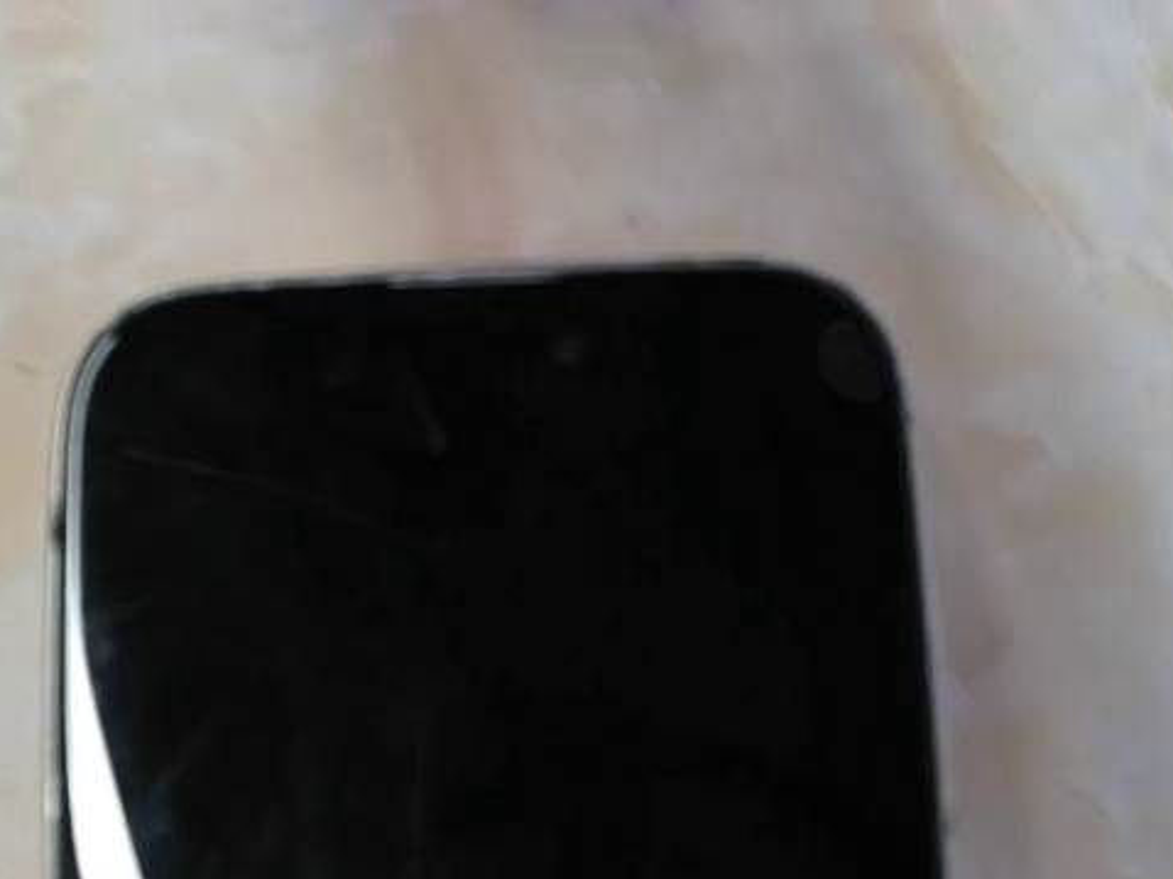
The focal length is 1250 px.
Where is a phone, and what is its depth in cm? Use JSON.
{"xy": [495, 809], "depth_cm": 9.3}
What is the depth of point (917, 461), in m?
0.17
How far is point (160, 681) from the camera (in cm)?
9.6
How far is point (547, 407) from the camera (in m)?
0.10
